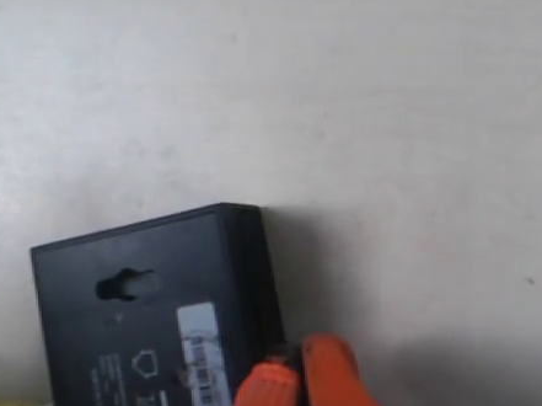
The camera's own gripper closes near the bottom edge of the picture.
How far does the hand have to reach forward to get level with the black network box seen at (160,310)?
0.4 inches
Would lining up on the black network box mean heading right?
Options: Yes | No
No
